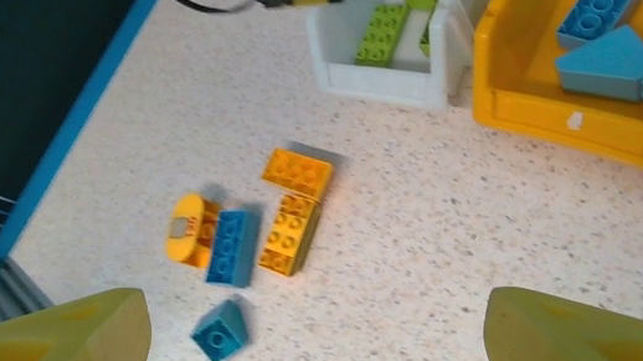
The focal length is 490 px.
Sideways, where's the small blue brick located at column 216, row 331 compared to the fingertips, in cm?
left by 7.5

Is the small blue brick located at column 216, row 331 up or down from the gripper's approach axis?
down

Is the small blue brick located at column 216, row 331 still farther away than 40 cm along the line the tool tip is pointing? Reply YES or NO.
NO

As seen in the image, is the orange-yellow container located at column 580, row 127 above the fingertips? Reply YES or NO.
YES

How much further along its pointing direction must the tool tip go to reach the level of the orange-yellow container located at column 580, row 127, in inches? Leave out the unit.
7.6

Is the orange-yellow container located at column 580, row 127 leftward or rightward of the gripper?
right

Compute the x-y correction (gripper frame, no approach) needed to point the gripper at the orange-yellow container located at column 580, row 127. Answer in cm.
right by 16.0, down by 5.3

